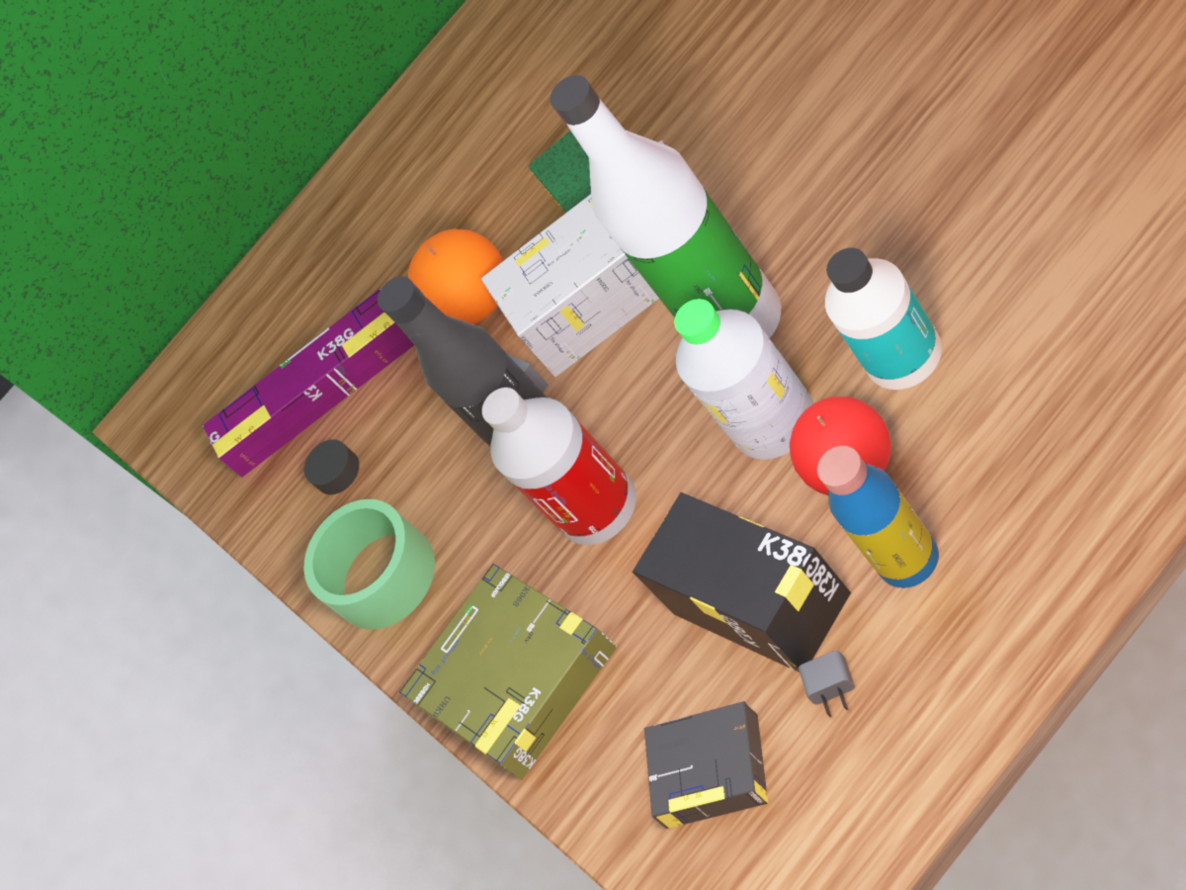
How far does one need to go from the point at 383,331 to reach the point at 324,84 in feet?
1.012

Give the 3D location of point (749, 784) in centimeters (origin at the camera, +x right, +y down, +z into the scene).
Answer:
(10.7, 23.2, 146.8)

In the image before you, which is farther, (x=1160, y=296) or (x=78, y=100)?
(x=78, y=100)

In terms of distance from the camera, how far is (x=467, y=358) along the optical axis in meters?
1.594

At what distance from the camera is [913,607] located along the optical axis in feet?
4.948

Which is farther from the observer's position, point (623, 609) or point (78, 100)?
point (78, 100)

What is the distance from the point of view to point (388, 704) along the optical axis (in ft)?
8.070

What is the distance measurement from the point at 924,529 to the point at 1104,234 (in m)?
0.274

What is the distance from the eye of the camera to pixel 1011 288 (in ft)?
5.249

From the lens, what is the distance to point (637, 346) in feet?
5.679

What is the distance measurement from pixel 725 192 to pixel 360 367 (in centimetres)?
34.4

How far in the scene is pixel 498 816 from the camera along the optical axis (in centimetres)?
232.3

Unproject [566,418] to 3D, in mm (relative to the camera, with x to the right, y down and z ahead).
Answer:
(-19, -19, 1575)

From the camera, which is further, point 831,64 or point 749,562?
point 831,64

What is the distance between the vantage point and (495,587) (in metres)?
1.633

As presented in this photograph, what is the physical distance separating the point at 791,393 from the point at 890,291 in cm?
11.3

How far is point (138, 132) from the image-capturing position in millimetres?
1884
